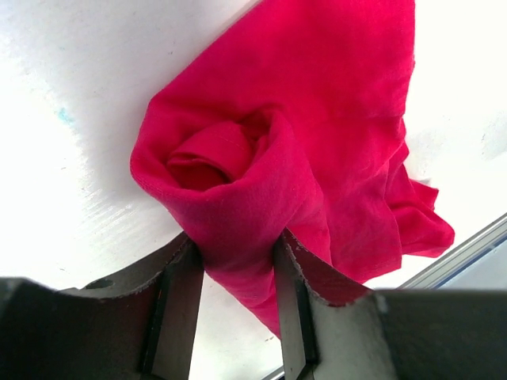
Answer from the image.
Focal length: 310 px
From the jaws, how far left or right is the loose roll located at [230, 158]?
left by 0.004 metres
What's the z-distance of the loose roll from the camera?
0.130 metres
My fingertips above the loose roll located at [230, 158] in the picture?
no
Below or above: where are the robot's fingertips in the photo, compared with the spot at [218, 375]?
above
